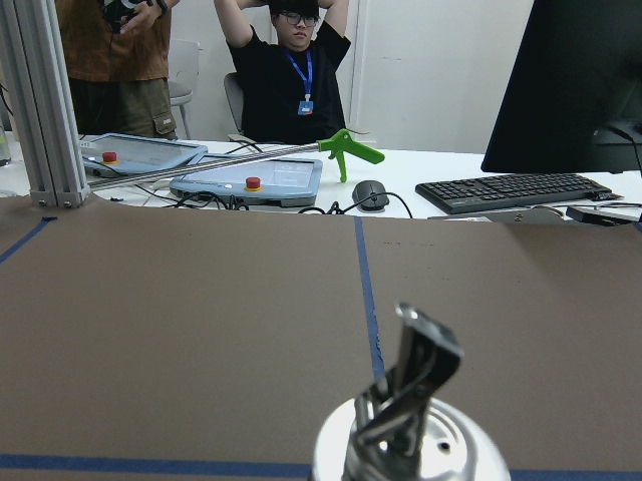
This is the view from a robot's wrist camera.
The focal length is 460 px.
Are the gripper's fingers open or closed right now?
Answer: The gripper looks closed, with its dark fingers together.
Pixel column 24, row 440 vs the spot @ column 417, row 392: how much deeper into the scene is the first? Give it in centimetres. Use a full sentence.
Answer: Depth-wise, pixel column 24, row 440 exceeds the spot @ column 417, row 392 by 20.0 centimetres.
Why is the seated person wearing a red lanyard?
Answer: The lanyard is actually blue, and the photo doesn't show why it's being worn.
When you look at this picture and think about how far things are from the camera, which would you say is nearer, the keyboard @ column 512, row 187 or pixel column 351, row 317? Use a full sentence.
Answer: Of the two, the keyboard @ column 512, row 187 and pixel column 351, row 317, the one nearest the camera is pixel column 351, row 317.
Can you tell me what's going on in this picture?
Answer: A dark gripper on a white base is over a brown surface marked with blue tape, with a keyboard, mouse, monitor and light blue devices with red buttons on a white table behind it, and a seated person and a standing person beyond.
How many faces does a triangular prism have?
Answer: A triangular prism has five faces.
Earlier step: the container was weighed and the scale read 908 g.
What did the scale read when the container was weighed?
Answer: 908 g
